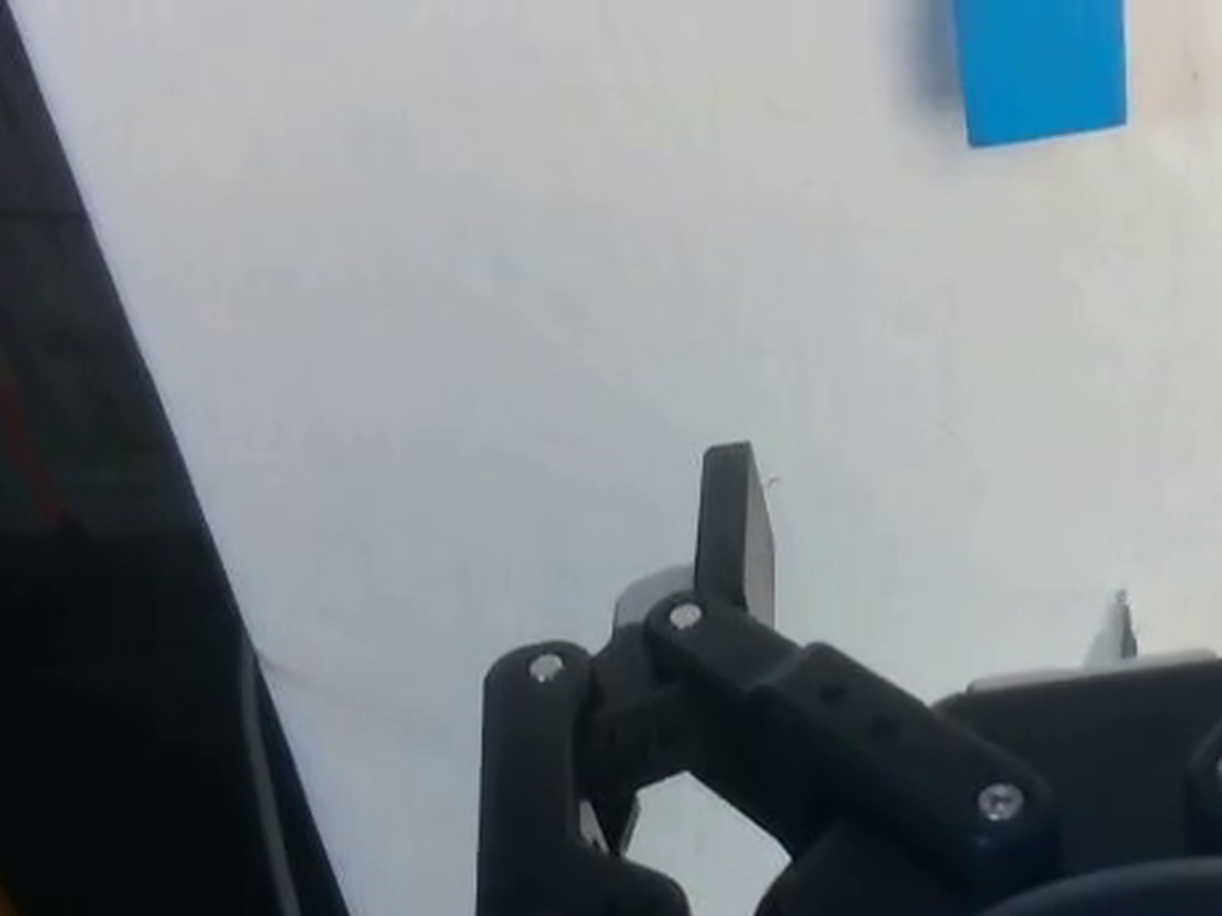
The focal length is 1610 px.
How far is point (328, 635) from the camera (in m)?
0.708
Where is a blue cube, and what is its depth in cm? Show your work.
Position in the image: (1042, 65)
Opposite edges: (959, 74), (1124, 68)
Apparent size = √((1124 − 959)² + (74 − 68)²) = 165 px
Physical size ≈ 4.9 cm
Distance = focal length × physical size ÷ apparent size = 1610 × 4.9 ÷ 165 = 47.8 cm
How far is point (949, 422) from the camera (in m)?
0.625
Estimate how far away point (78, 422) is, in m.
1.456
